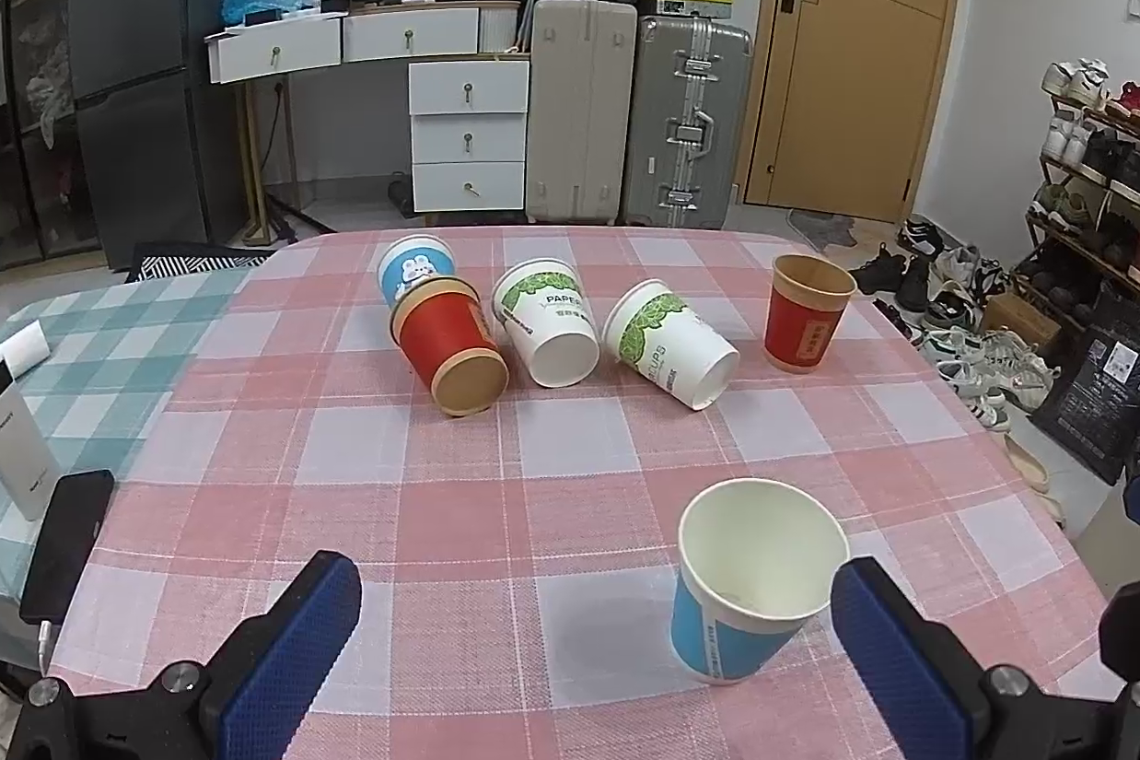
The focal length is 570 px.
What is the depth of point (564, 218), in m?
1.798
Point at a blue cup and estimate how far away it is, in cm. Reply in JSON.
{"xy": [765, 553], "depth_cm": 26.3}
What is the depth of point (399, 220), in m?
1.897
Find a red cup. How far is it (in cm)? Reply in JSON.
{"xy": [437, 323], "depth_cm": 39.0}
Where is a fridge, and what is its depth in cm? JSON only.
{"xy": [151, 169], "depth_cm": 135.7}
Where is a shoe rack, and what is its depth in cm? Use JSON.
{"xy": [1057, 169], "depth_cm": 139.5}
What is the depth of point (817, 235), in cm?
218.0
